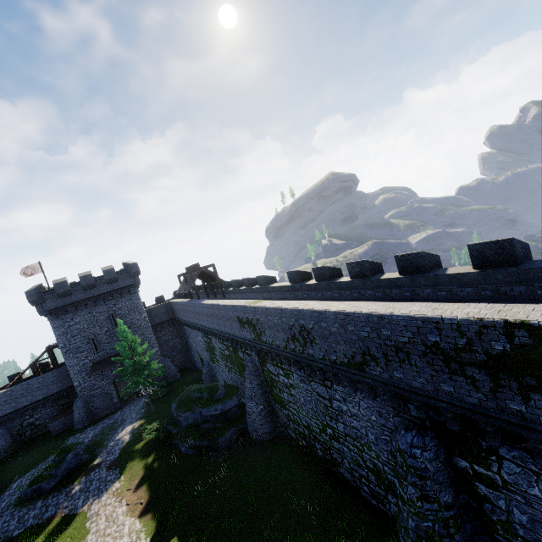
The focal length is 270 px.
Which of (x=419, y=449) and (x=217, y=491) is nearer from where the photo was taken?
(x=419, y=449)

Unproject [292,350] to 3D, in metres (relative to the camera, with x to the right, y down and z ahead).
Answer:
(1.13, 4.14, 14.17)

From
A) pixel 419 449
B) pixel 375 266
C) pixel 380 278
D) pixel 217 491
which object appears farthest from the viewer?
pixel 217 491

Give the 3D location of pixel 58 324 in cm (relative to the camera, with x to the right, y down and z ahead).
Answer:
(-2507, 636, 3203)

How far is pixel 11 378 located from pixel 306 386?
136 ft

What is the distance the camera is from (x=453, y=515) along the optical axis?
8555 mm

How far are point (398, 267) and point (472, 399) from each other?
6474mm

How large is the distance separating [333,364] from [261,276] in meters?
13.0

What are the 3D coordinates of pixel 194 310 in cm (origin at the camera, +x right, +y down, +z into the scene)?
(-829, 426, 2933)

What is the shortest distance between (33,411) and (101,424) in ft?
32.3

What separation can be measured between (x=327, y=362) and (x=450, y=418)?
15.7 ft

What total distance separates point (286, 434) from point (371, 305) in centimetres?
1479

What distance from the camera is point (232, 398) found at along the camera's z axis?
891 inches

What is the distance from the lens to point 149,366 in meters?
28.5

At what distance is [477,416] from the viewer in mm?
7211

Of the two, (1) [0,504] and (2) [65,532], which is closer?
(2) [65,532]

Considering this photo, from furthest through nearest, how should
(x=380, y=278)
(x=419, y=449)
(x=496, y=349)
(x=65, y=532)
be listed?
(x=65, y=532) > (x=380, y=278) > (x=419, y=449) > (x=496, y=349)

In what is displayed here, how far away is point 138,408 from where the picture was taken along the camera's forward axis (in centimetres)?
3162

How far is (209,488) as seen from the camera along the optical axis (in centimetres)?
1717

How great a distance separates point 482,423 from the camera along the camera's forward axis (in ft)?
23.7

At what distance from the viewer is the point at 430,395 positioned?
8.02m

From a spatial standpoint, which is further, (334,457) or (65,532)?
(65,532)

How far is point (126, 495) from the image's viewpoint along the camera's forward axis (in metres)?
18.7
